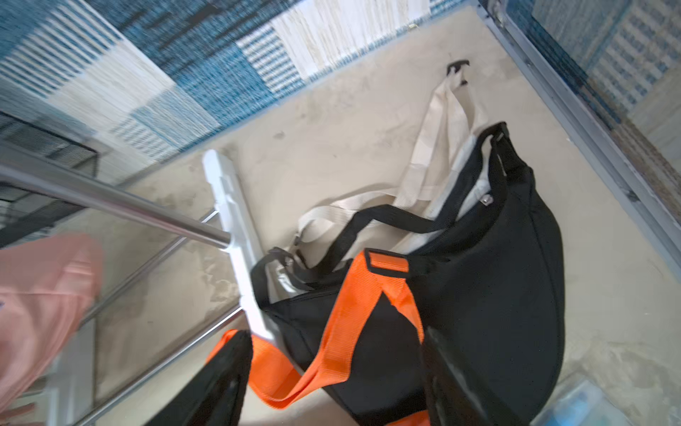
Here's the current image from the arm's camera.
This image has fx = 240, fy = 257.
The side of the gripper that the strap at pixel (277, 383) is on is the left.
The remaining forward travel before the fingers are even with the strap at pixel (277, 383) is 91 mm.
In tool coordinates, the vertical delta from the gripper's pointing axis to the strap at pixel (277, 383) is 185 mm down.
